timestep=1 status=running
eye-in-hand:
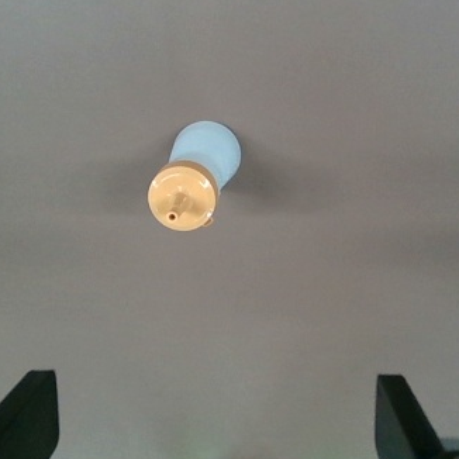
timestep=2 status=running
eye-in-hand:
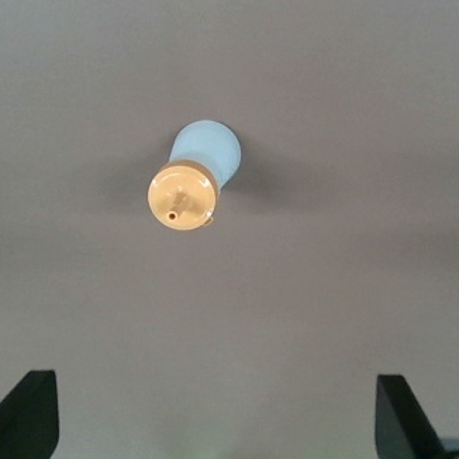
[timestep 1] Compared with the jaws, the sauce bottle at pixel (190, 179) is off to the left.
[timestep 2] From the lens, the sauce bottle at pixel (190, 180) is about 0.415 meters away.
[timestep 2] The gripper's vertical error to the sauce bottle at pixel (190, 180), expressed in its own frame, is 0.036 meters up.
